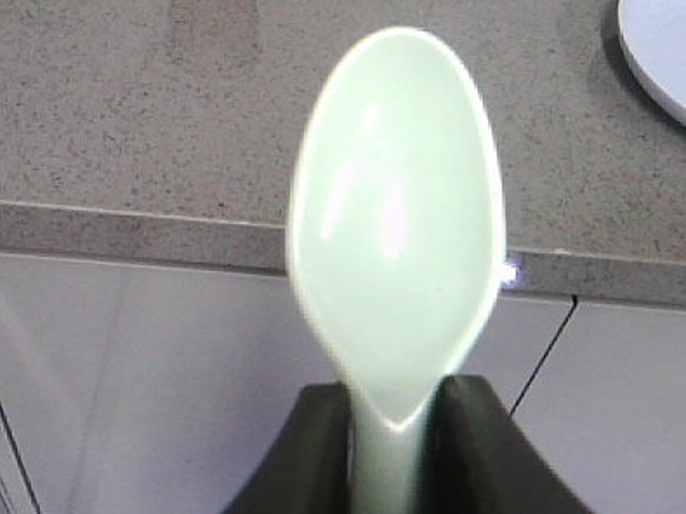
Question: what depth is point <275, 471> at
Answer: 9.3 centimetres

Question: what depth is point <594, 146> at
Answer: 57.3 centimetres

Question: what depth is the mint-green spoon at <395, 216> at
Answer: 13.3 centimetres

